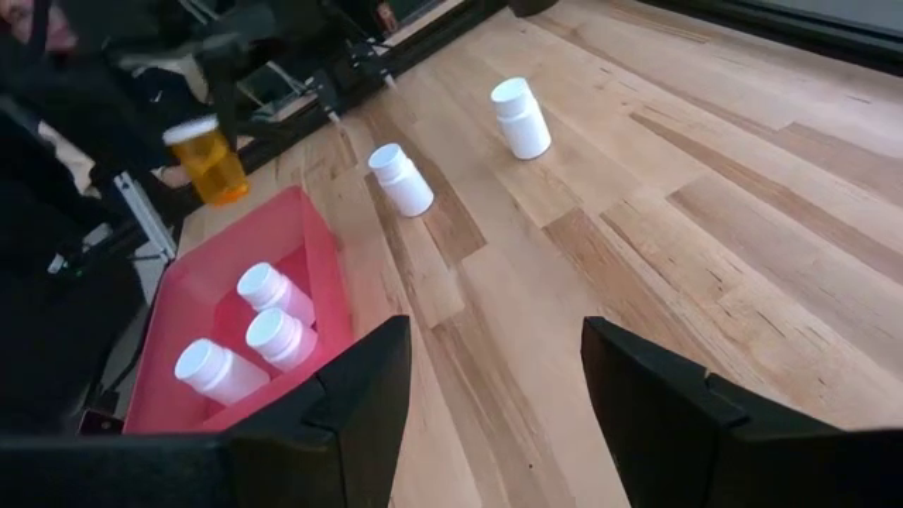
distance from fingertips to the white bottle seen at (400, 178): 0.359 m.
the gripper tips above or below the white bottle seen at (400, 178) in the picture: Below.
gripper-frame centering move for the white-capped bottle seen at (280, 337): 0.146 m left; 0.128 m down.
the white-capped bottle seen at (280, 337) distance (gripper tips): 0.286 m.
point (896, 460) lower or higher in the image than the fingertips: Lower.
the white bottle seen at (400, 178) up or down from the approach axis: Down.
